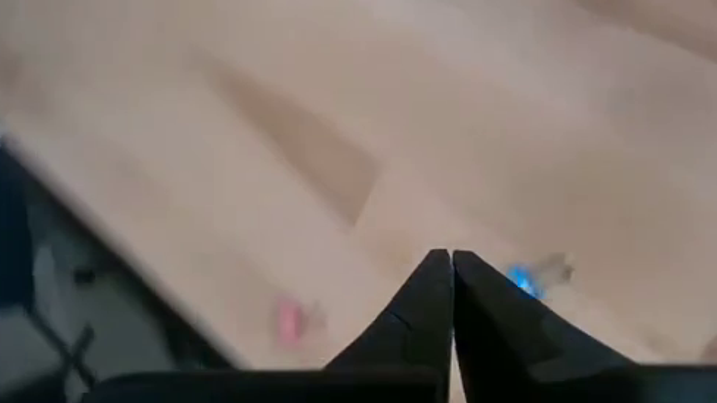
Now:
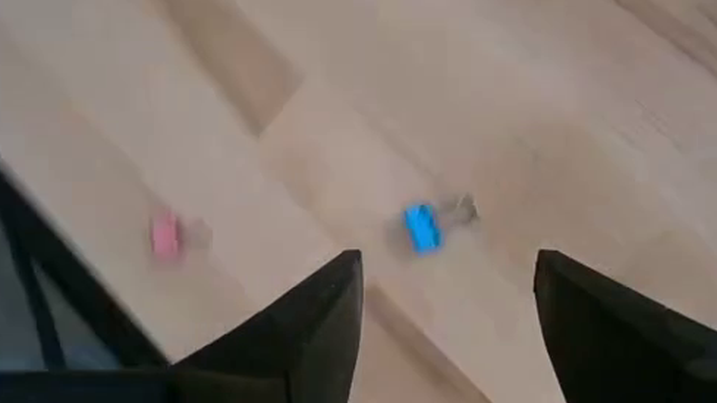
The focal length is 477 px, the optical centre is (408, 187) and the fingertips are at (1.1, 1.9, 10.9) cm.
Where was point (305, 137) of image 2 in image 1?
[394, 219]
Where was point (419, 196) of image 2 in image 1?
[511, 259]
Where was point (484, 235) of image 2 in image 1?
[584, 290]
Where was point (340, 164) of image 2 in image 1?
[431, 240]
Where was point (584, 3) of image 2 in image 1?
[647, 53]
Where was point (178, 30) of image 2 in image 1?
[267, 138]
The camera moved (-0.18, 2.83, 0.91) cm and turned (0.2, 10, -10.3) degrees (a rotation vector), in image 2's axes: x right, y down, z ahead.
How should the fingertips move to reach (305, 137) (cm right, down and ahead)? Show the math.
Same point in image 1: (394, 219)
Lens distortion: small
Corrected for the turn = (394, 219) rotated by (-0.2, -10, 10.3) degrees = (304, 211)
Parallax in y = 211 − 137 = 74 px
Pixels from centre = 211 − 187 = 24 px
Depth = (focal length × move down − pixels from centre × move ahead) ÷ parallax = (477 × 2.83 − 24 × 0.91) ÷ 74 = (1349.91 − 21.84) ÷ 74 = 1328.07 ÷ 74 = 17.9 cm
Right of the camera = (x − centre x) × depth ÷ focal length = (305 − 408) × 17.9 ÷ 477 = -3.9 cm
Down from the camera = (y − centre y) × depth ÷ focal length = (137 − 187) × 17.9 ÷ 477 = -1.9 cm
From the fingertips = (right, down, depth) − fingertips = (-3.9, -1.9, 17.9) − (1.1, 1.9, 10.9) = (-5.0, -3.8, 7.0) cm
If I closed now, would that point be between the fingertips? no
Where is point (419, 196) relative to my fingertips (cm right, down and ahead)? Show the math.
Same point in image 1: (511, 259)
Lens distortion: small
Corrected for the turn = (511, 259) rotated by (-0.2, -10, 10.3) degrees = (412, 269)
Parallax in y = 269 − 196 = 73 px
Pixels from centre = 269 − 187 = 82 px
Depth = (focal length × move down − pixels from centre × move ahead) ÷ parallax = (477 × 2.83 − 82 × 0.91) ÷ 73 = (1349.91 − 74.62) ÷ 73 = 1275.29 ÷ 73 = 17.5 cm
Right of the camera = (x − centre x) × depth ÷ focal length = (419 − 408) × 17.5 ÷ 477 = 0.4 cm
Down from the camera = (y − centre y) × depth ÷ focal length = (196 − 187) × 17.5 ÷ 477 = 0.3 cm
From the fingertips = (right, down, depth) − fingertips = (0.4, 0.3, 17.5) − (1.1, 1.9, 10.9) = (-0.7, -1.6, 6.6) cm
If I closed now, would that point be between the fingertips? no
